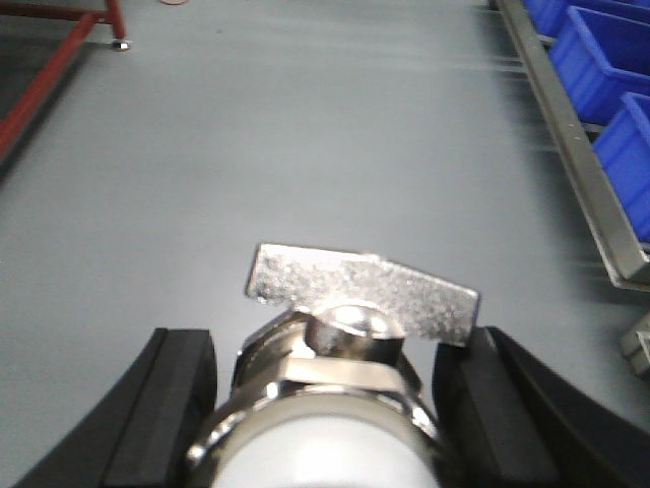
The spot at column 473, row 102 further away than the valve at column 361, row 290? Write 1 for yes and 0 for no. 1
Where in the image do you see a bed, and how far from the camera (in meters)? I don't see the bed anywhere in the frame.
